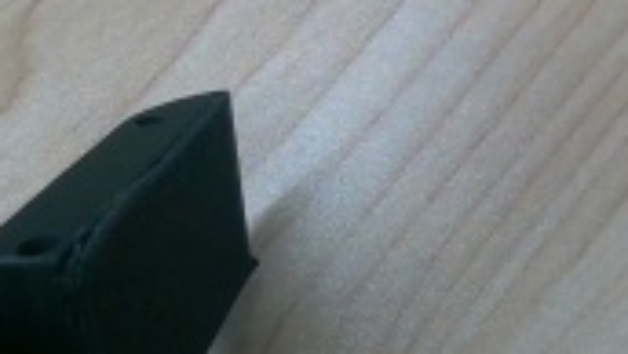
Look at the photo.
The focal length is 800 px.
> Estimate the distance that separates pixel column 556, row 235 and pixel column 180, row 129. Report lengths in centimetres. Return JSON.
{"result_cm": 5.0}
> Tell me the distance from the viewpoint to pixel column 465, row 151. Report lengths in centimetres. Return JSON.
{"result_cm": 10.9}
> Of pixel column 282, row 133 and pixel column 180, row 129, which one is farther from the camera? Return JSON.
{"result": "pixel column 282, row 133"}
> Estimate how far from the lens pixel column 498, row 56 is. Report lengths in centimetres. Return JSON.
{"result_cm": 11.4}
> camera to pixel column 432, row 235 distance pls
Report lengths in centimetres. Return JSON.
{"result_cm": 10.5}
> Distance of pixel column 421, row 297 relative to pixel column 282, row 133? Report lengths in centimetres. Return JSON.
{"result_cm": 3.1}
> Looking at this photo, what's the depth of pixel column 421, row 297? Report lengths in centimetres. Return JSON.
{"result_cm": 10.2}
